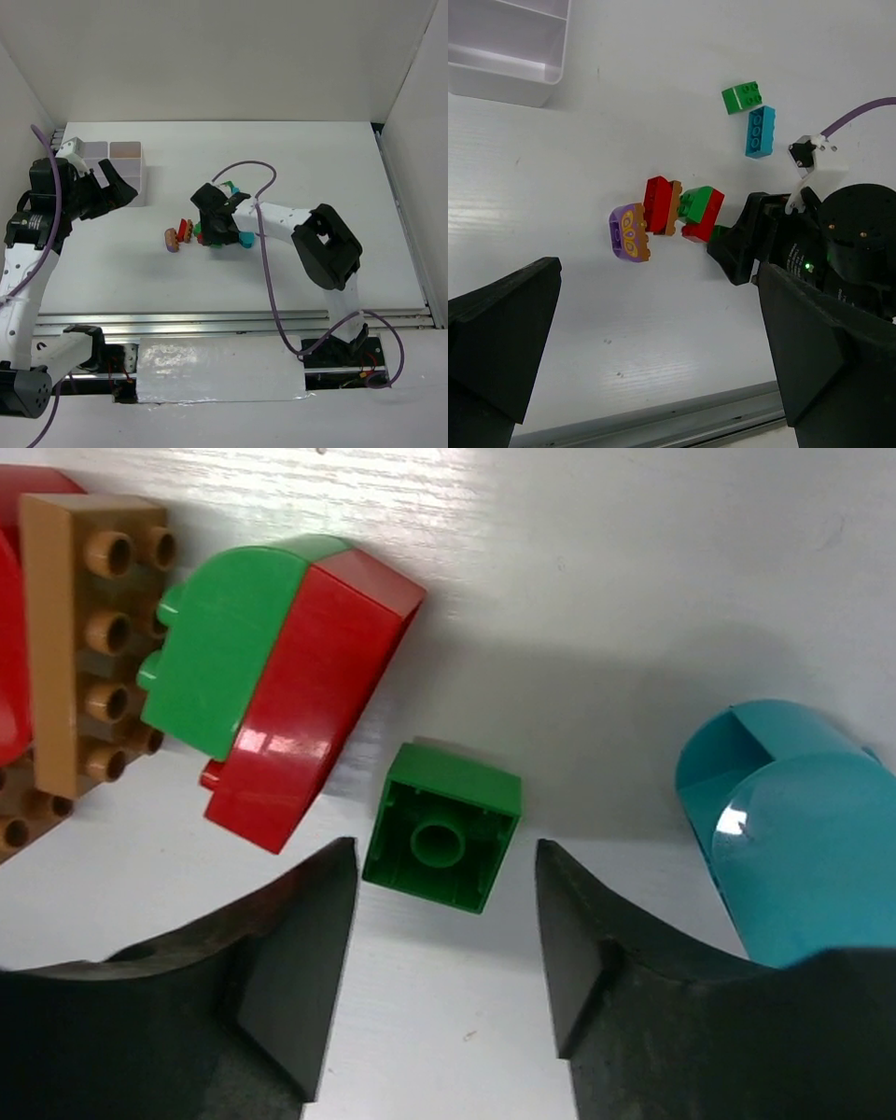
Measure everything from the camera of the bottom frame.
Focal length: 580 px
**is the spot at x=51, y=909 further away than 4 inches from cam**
Yep.

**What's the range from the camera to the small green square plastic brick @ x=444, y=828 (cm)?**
About 14.3 centimetres from the camera.

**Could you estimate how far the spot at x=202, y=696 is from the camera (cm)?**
The spot at x=202, y=696 sits about 11.7 centimetres away.

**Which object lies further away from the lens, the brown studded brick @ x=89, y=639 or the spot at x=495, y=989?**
The spot at x=495, y=989, by depth.

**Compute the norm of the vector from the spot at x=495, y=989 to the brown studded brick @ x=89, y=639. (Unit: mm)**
It's about 147 millimetres.

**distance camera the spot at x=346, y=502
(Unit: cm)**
Somewhere near 12.5 centimetres.

